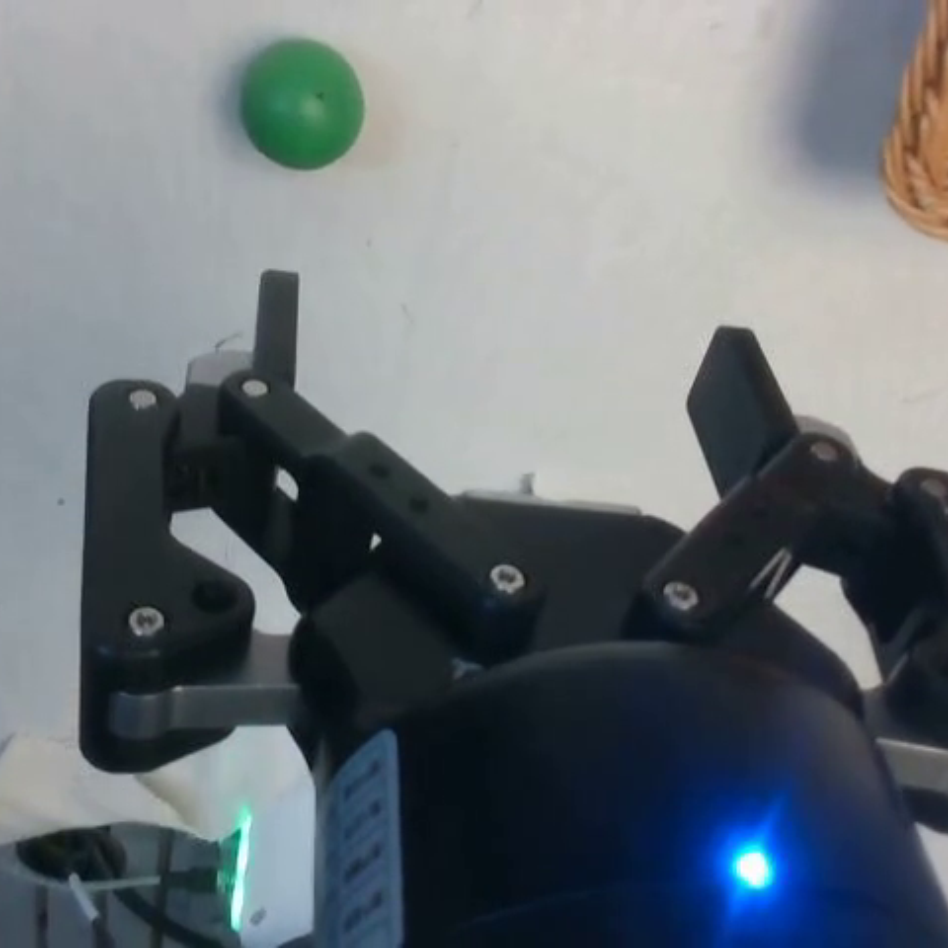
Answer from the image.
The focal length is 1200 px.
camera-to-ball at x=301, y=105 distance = 16 in
